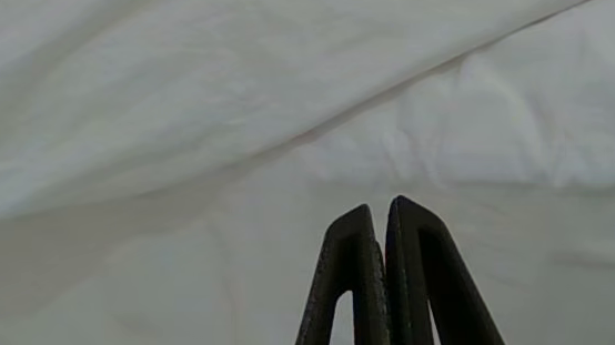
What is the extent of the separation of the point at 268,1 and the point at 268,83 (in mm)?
42

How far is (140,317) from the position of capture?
0.477m

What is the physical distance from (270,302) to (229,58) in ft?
0.497

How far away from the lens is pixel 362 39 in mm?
399

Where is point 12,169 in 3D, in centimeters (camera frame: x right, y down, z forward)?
(-15.4, -0.1, 38.2)

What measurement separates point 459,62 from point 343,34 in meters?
0.071

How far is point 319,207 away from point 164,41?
0.122 metres

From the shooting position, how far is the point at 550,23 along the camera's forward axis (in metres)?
0.427

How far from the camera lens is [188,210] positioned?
42.9 cm

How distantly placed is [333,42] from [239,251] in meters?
0.134

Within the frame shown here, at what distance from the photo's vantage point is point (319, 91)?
1.303 feet

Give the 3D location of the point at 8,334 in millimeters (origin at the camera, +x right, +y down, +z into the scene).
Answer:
(-214, 116, 510)

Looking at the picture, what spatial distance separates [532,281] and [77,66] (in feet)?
0.903

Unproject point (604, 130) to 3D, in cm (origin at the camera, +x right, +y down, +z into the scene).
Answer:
(16.2, -2.2, 39.3)

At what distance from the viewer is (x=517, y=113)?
402 mm

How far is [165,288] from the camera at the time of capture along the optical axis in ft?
1.512

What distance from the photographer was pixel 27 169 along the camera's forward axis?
1.258ft

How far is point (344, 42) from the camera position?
0.397 meters
